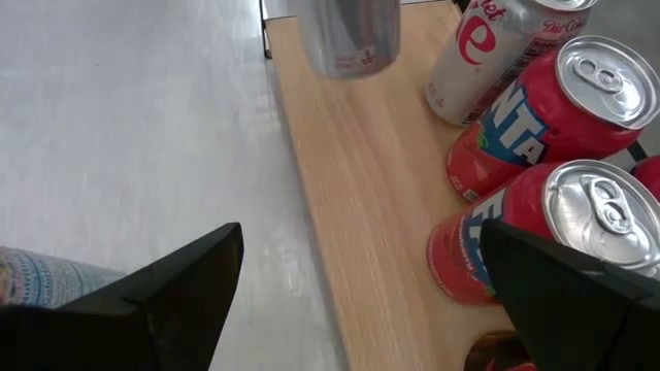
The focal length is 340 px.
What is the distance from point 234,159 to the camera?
0.313 m

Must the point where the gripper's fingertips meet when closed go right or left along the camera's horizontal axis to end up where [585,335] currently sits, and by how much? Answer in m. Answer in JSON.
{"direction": "right", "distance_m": 0.042}

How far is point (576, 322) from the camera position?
69 millimetres

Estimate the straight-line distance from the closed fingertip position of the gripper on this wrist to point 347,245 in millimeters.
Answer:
144

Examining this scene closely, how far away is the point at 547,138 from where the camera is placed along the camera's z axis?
181 mm

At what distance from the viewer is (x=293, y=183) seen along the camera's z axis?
0.310 meters

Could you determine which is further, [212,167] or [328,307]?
[212,167]

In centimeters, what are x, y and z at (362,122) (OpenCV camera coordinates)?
(2.9, -5.5, 29.1)

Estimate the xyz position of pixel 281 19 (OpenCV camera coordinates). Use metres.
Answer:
(-0.047, -0.161, 0.320)

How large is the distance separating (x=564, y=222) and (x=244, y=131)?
269 millimetres

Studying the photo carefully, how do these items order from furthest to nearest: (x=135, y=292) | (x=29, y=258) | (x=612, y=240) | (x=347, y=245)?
(x=347, y=245)
(x=29, y=258)
(x=612, y=240)
(x=135, y=292)

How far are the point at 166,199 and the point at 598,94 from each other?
315 mm

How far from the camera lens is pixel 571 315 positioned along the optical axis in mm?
71

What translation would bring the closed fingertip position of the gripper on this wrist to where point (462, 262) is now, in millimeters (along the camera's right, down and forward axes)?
(73, 30, 98)

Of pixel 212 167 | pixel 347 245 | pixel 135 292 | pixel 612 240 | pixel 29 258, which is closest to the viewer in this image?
pixel 135 292

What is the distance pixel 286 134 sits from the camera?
1.077 feet

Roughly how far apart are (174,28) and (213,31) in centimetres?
4.2

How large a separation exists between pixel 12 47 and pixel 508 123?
18.18 inches

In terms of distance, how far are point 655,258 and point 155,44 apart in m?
0.428

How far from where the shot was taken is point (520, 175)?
0.167 metres

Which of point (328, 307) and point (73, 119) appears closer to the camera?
point (328, 307)

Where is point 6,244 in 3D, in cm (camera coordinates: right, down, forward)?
(-26.2, 4.9, 26.7)

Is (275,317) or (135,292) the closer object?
(135,292)

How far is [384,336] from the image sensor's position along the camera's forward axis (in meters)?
0.230

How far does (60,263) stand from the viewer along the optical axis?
181 millimetres

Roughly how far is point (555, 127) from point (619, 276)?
5.29 inches

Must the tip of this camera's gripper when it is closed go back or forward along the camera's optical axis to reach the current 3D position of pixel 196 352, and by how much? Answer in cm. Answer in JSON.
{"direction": "back", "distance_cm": 3.2}
